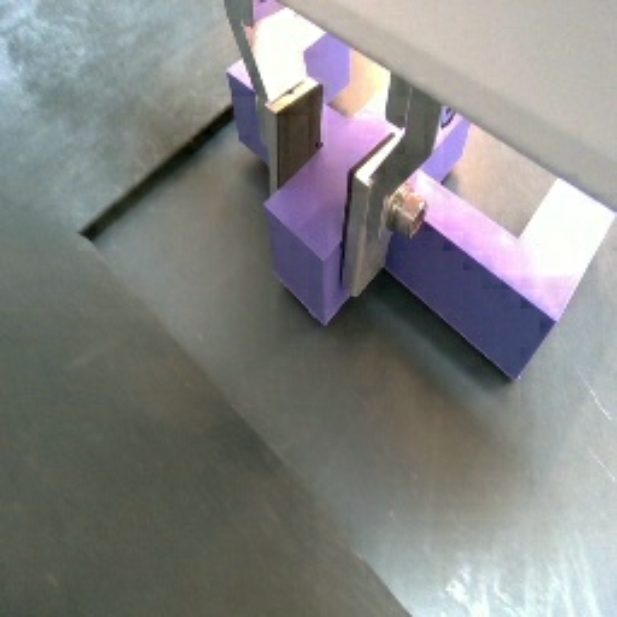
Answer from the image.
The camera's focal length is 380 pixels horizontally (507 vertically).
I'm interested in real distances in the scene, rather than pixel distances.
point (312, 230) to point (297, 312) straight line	0.03 meters.
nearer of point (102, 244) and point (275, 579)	Point (275, 579).
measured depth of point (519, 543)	0.11 meters.
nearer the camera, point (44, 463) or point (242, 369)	Point (44, 463).
